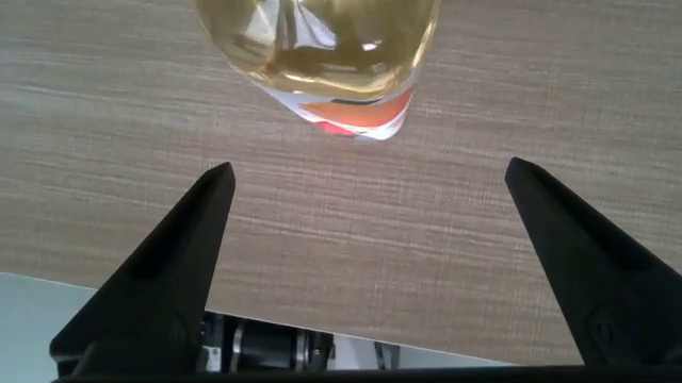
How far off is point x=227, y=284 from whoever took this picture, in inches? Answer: 8.5 in
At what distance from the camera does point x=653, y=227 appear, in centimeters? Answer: 19.4 cm
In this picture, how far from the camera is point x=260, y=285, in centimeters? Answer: 21.3 cm
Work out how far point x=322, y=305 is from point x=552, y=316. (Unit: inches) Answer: 5.3 in
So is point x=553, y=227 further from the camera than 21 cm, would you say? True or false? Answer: false
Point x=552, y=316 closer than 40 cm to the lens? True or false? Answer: true
